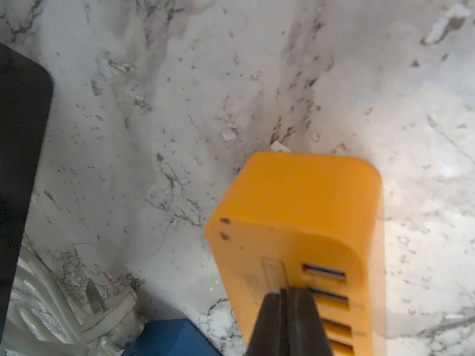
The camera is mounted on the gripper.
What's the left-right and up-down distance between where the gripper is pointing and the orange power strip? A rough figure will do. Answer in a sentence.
Slide 0 cm to the right and 3 cm up.
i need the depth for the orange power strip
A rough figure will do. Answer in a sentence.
I'd estimate 8 cm.
